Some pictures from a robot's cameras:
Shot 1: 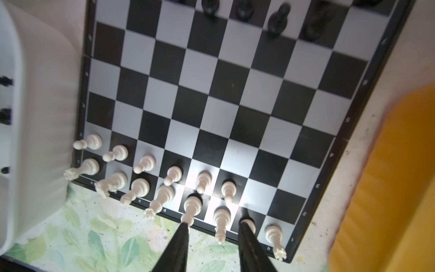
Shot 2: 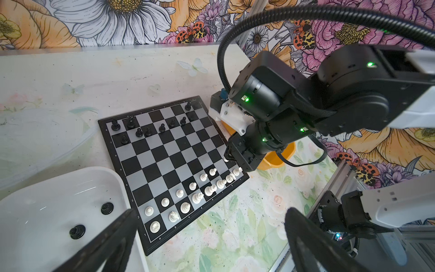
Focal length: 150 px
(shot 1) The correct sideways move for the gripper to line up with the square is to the right.
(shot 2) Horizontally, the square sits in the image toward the left.
